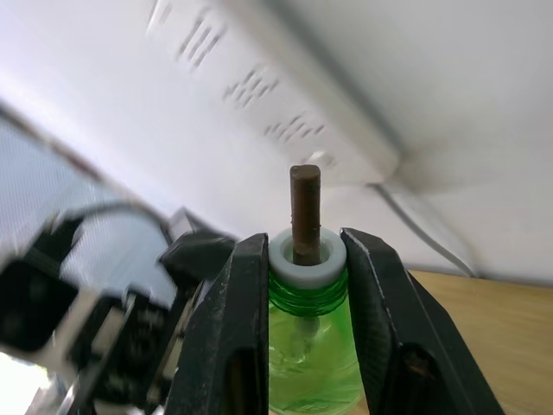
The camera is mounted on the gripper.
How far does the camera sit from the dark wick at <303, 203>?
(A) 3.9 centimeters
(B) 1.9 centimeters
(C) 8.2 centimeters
C
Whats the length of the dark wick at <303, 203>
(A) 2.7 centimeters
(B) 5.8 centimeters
A
